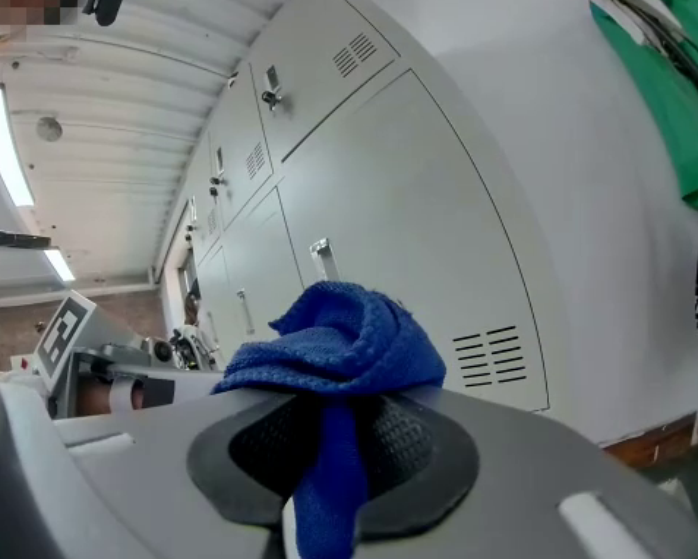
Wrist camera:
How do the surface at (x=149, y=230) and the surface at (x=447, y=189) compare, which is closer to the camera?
surface at (x=447, y=189)
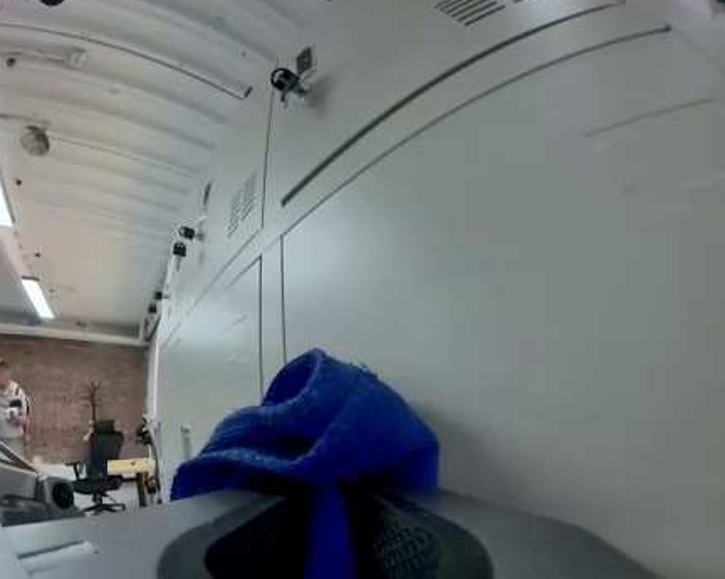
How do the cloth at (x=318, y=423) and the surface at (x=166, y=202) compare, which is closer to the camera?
cloth at (x=318, y=423)
